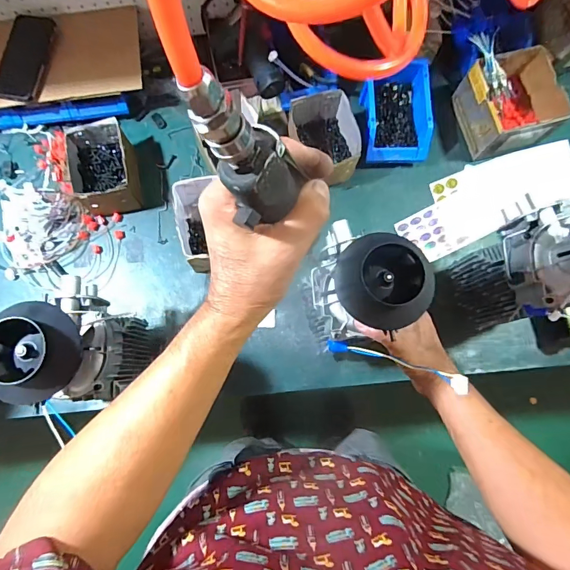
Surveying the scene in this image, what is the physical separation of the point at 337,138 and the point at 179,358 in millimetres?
639

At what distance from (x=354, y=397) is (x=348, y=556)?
1.10 metres

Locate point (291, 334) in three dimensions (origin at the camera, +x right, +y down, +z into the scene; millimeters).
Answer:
(9, 92, 738)

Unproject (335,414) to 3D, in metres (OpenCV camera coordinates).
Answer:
(0.159, 0.420, 1.302)

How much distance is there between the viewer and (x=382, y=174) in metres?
0.81

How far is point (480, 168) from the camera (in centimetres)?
79.1

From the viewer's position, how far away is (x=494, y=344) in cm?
75.1

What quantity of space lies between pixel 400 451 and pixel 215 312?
48.19 inches

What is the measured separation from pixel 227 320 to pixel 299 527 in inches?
6.73

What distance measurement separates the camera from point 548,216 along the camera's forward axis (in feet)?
1.83

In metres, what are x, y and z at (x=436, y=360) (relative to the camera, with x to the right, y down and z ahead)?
(0.182, 0.092, 0.494)

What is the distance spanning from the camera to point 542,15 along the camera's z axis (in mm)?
783

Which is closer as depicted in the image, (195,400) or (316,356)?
(195,400)

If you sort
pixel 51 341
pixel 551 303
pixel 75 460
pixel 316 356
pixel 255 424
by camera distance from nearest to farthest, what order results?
pixel 75 460 → pixel 51 341 → pixel 551 303 → pixel 316 356 → pixel 255 424

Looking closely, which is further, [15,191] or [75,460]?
[15,191]

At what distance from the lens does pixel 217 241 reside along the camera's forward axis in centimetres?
27.4

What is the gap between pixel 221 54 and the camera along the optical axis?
821 millimetres

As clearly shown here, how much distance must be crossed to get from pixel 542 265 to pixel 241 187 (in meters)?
0.48

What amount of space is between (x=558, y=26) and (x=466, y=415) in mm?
762

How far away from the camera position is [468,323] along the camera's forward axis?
0.71 meters

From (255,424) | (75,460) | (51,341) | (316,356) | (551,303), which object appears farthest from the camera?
(255,424)

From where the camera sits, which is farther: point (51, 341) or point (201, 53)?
point (201, 53)

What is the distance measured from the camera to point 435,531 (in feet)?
1.06
